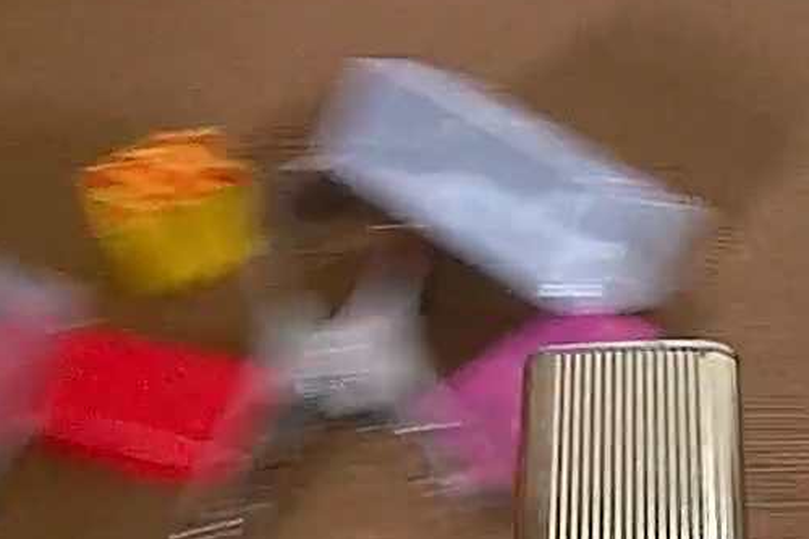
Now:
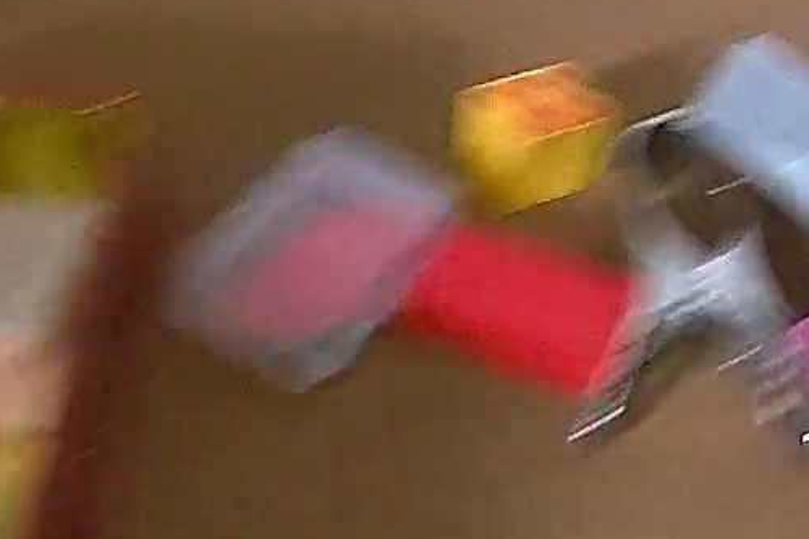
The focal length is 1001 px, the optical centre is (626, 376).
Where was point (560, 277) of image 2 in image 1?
[181, 368]
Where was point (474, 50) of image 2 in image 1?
[132, 120]
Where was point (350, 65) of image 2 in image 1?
[16, 161]
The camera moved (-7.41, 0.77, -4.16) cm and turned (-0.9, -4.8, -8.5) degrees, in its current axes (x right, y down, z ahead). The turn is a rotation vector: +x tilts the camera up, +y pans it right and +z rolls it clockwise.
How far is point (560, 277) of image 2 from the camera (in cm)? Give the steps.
Same point in image 1: (181, 368)
Lens distortion: too large to triangulate
Depth by eye ≈ 29.3 cm
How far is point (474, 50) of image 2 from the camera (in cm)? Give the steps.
Same point in image 1: (132, 120)
Lens distortion: too large to triangulate
Depth by eye ≈ 38.7 cm
